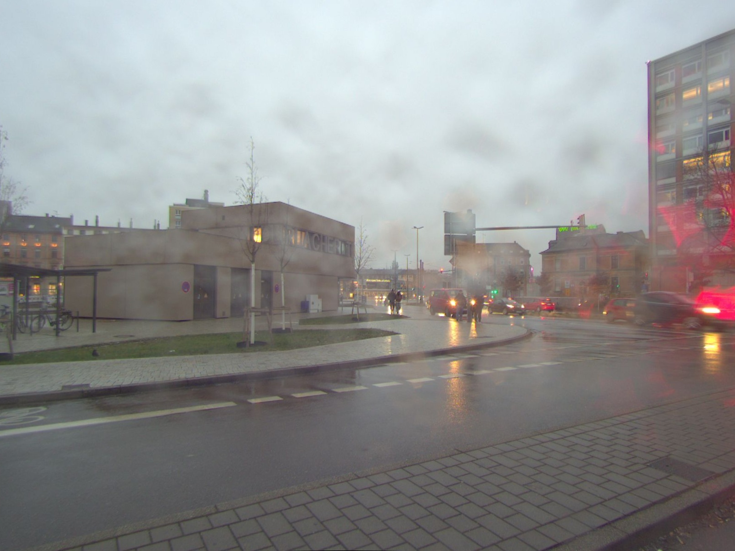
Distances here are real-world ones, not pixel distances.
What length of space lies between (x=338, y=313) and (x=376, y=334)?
46.6ft

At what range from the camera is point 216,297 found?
82.6 feet

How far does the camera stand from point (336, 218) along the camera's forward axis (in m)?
39.5

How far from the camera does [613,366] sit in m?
8.74

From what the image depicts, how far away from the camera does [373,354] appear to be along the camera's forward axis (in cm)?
1004

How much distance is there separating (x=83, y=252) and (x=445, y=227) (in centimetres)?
2084

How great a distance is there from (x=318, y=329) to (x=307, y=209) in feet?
58.6

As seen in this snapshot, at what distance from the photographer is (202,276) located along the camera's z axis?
23182 millimetres

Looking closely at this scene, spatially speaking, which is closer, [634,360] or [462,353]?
[634,360]

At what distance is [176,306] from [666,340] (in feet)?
88.7

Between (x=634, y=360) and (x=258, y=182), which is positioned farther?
(x=258, y=182)

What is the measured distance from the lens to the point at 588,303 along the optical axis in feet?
180

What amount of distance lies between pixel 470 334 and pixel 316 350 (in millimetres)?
6113

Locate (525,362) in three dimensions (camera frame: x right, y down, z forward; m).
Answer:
(3.18, 1.68, 9.25)

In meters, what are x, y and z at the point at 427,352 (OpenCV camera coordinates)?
(1.45, 1.80, 11.09)

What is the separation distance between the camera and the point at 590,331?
192ft

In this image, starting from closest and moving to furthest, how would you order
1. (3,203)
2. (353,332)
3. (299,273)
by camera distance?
(3,203) → (353,332) → (299,273)

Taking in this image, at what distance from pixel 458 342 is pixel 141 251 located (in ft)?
60.6

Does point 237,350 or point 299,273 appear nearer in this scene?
point 237,350

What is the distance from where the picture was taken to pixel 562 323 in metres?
59.8

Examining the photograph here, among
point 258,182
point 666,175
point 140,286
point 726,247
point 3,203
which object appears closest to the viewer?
point 3,203

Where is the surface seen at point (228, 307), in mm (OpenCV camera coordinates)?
(-8163, 1811, 26033)

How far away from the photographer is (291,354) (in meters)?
10.2
